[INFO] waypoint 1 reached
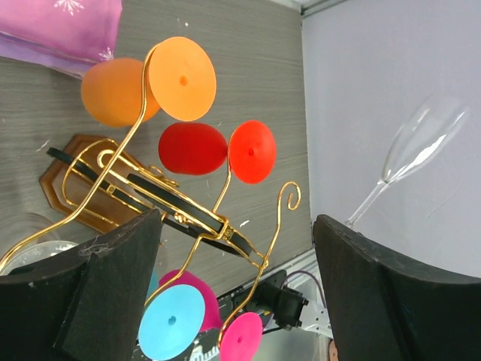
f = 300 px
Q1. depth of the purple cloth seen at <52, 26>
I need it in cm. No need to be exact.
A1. 41 centimetres from the camera.

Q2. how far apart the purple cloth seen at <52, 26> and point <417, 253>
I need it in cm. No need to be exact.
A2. I'd say 91 centimetres.

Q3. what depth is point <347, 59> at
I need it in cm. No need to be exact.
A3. 82 centimetres from the camera.

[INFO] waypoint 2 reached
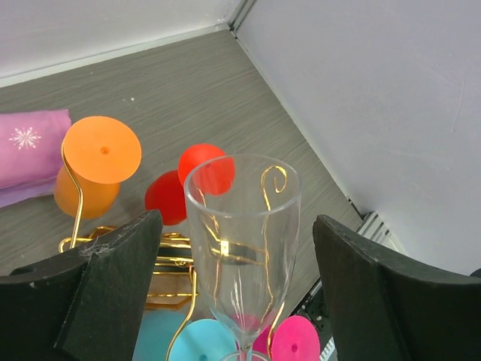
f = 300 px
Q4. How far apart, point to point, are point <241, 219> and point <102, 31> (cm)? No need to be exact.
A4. My estimate is 65 centimetres.

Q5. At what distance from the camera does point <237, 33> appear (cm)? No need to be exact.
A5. That's 91 centimetres.

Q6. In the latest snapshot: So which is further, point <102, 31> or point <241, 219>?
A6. The more distant is point <102, 31>.

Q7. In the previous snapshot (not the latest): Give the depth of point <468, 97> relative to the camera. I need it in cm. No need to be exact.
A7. Maybe 64 centimetres.

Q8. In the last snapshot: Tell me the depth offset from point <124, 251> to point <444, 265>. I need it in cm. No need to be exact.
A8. Point <444, 265> sits 73 centimetres further back.

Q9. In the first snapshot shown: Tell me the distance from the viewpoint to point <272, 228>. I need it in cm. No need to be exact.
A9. Point <272, 228> sits about 80 centimetres away.

